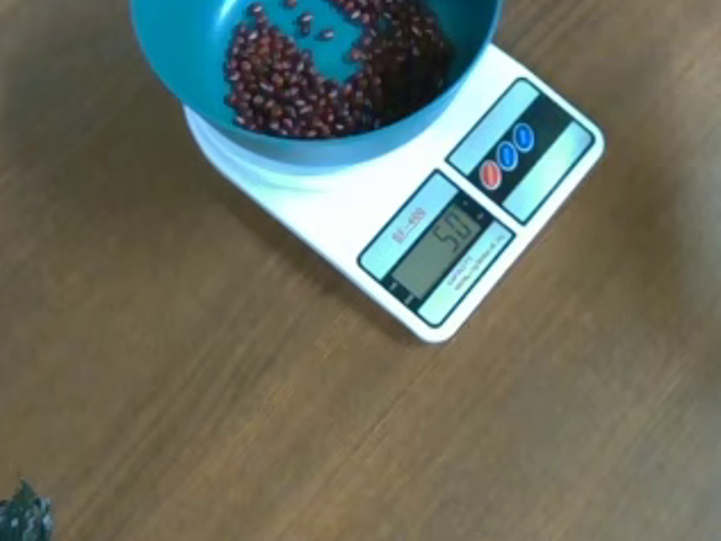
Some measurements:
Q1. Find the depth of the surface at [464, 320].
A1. 39.4 cm or so.

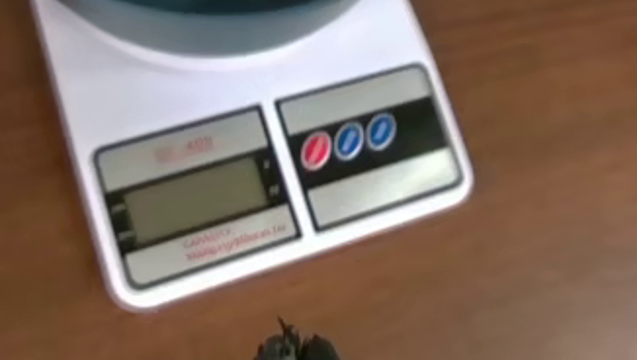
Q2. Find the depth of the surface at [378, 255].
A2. 27.5 cm or so.

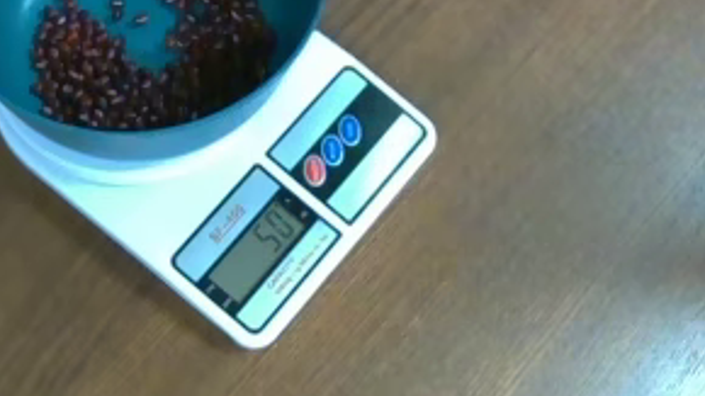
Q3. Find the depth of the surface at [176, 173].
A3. 38.7 cm or so.

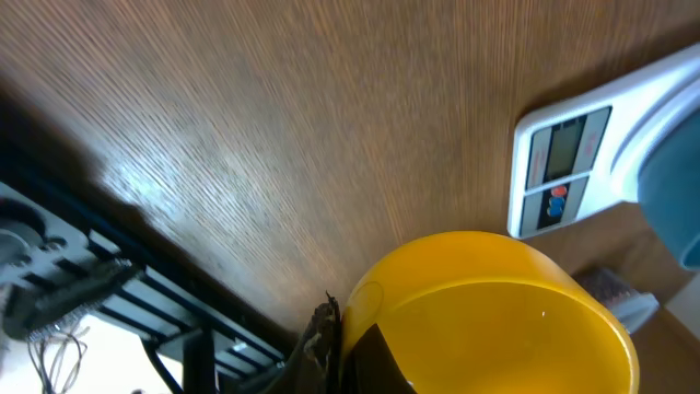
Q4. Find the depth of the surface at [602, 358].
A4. 9.2 cm or so.

